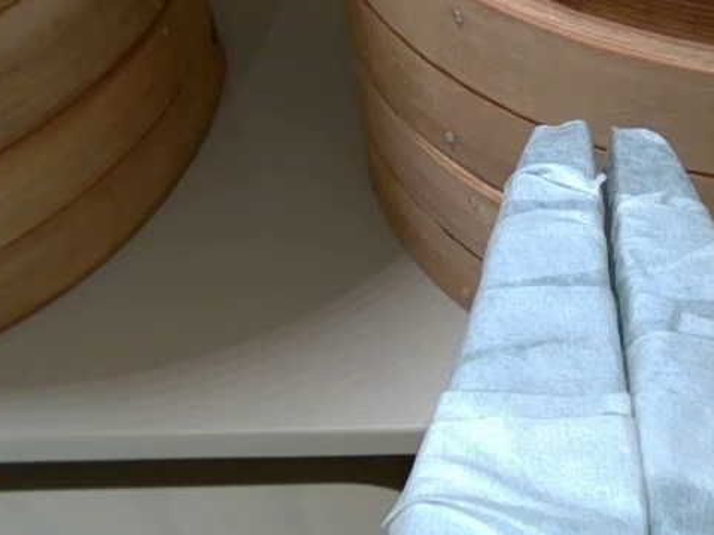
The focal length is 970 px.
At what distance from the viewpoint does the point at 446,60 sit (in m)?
0.255

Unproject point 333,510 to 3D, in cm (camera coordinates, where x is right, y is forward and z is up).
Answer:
(-0.6, 34.0, -8.1)

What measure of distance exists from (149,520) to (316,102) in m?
0.170

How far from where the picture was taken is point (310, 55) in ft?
1.370

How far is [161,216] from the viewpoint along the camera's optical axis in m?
0.375

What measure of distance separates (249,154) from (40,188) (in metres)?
0.087

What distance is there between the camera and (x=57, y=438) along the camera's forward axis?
0.328 meters

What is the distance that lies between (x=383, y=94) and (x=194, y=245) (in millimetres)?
102

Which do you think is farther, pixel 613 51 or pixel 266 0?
pixel 266 0

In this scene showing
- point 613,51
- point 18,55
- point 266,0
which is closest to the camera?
point 613,51

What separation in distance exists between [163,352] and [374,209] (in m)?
0.090

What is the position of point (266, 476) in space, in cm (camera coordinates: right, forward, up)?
(-2.8, 33.2, -6.8)

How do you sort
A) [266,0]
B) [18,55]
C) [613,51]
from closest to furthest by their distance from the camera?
[613,51] → [18,55] → [266,0]

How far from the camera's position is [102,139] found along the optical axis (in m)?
0.340

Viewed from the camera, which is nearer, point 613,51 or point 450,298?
point 613,51

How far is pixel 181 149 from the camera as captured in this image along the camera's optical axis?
0.380m

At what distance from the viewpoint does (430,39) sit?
0.256m

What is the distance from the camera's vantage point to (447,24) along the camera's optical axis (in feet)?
0.802

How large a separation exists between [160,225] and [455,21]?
169mm

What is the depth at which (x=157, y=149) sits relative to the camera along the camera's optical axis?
0.367m

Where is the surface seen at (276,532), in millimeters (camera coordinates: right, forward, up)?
(-26, 356, -92)

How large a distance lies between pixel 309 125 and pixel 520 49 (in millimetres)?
175
